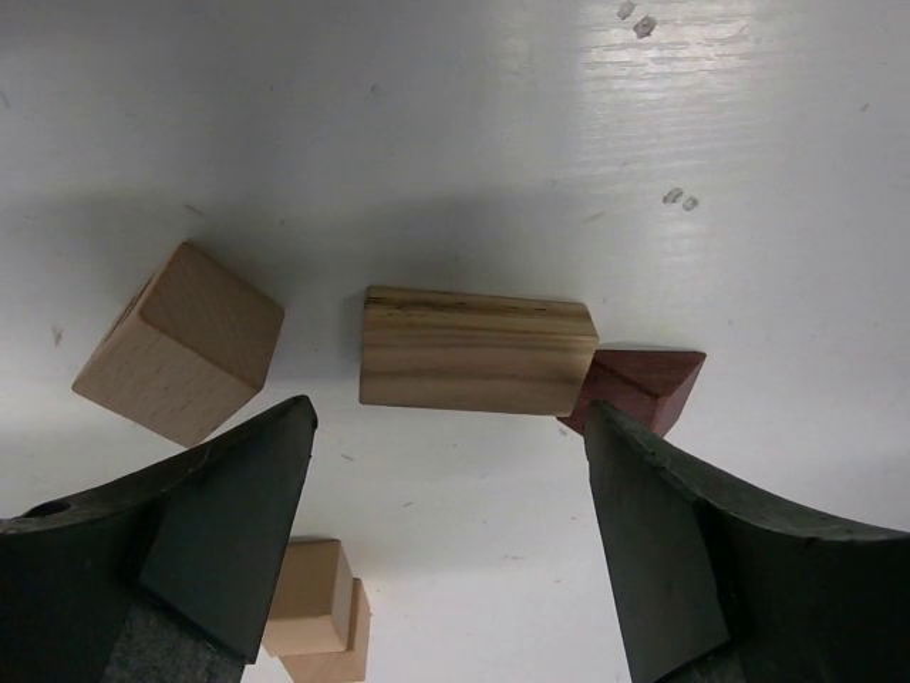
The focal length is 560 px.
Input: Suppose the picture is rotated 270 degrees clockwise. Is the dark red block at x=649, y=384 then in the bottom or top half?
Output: top
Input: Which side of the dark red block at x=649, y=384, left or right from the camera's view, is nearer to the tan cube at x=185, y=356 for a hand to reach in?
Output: left
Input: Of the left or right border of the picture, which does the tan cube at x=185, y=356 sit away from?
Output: right
